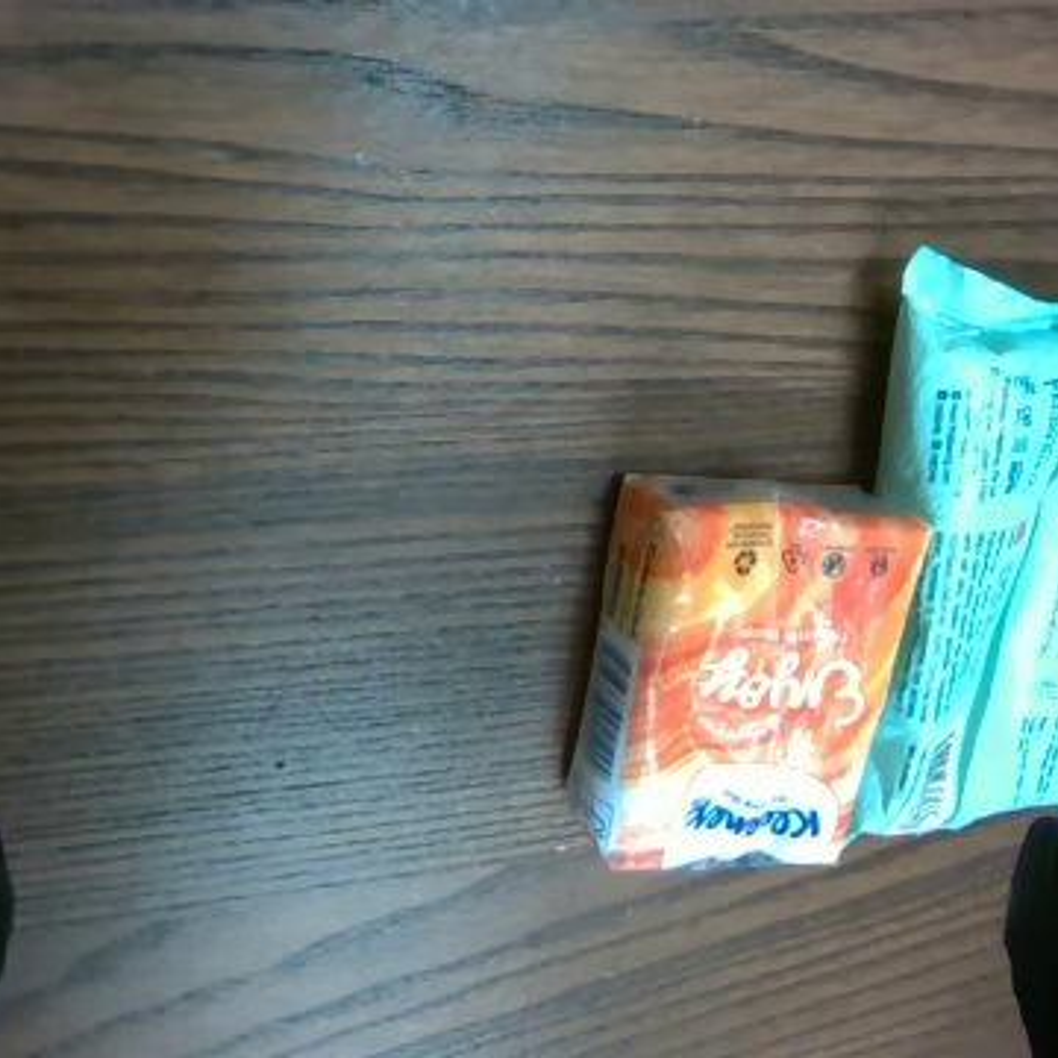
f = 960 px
Query: Does the orange packet measure less than 100 millimeters from side to side? (yes/no)
Result: Yes
Query: what depth is the orange packet at
(Unit: millimetres)
Result: 166
Query: What's the camera depth reading for the barcode at pixel 615,659? (Unit: millimetres)
Result: 178
